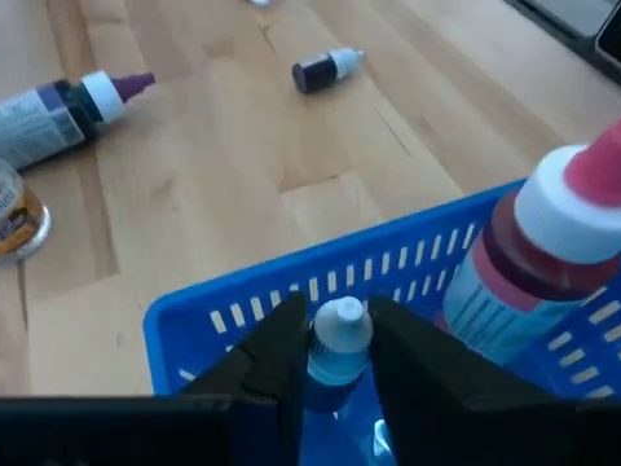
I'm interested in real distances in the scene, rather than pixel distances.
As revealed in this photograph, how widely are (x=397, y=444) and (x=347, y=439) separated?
0.083m

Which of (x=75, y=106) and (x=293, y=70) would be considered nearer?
(x=75, y=106)

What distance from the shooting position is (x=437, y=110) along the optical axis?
260 mm

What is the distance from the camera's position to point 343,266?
0.143 meters

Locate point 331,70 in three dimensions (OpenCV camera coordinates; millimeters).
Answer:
(13, -102, 264)

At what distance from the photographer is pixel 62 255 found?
0.670 feet

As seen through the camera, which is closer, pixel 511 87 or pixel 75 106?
pixel 75 106

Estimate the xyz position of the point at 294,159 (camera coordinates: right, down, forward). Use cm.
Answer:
(-0.9, -4.2, 23.9)

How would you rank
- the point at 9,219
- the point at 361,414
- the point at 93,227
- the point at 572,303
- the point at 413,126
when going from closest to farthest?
1. the point at 572,303
2. the point at 361,414
3. the point at 9,219
4. the point at 93,227
5. the point at 413,126

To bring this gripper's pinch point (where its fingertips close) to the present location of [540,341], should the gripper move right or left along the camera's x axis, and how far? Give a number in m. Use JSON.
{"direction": "right", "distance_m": 0.089}

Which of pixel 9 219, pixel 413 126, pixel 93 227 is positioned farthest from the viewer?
pixel 413 126

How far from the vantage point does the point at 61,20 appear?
0.326 m

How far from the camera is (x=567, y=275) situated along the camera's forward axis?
4.19 inches

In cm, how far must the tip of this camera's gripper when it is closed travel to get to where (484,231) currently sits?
5.3

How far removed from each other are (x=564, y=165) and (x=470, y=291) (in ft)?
0.162

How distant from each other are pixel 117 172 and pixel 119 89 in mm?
51

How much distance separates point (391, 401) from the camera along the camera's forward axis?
8.6 centimetres

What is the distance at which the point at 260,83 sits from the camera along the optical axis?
0.278 metres

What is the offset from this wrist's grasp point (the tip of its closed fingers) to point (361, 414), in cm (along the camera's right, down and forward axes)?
(1.2, 5.0, 5.2)

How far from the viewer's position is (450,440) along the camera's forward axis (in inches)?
2.36

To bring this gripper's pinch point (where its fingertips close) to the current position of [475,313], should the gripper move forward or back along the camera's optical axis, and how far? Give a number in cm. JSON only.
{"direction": "forward", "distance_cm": 2.7}

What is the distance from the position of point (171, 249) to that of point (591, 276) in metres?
0.172

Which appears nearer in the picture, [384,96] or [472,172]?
[472,172]

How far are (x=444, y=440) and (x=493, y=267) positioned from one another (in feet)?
0.232

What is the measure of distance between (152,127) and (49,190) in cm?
6.9

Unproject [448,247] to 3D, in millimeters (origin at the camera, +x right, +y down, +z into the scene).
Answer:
(52, 6, 160)

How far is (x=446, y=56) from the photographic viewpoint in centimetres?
29.0
